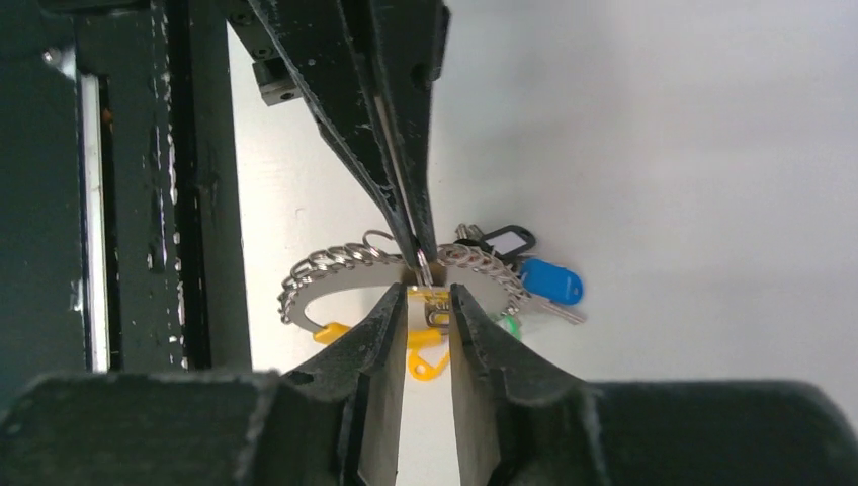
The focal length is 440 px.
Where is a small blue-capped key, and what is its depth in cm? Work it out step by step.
Position in the image: (552, 282)
Edges: (521, 272), (583, 293)
Size in pixels = √((583 - 521)² + (293 - 272)²) = 65 px
Actual size ≈ 4.4 cm
Depth = focal length · actual size / size in pixels = 440 · 4.4 / 65 = 29.8 cm
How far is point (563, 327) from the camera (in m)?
0.284
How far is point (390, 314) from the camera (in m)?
0.111
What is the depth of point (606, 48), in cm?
30.6
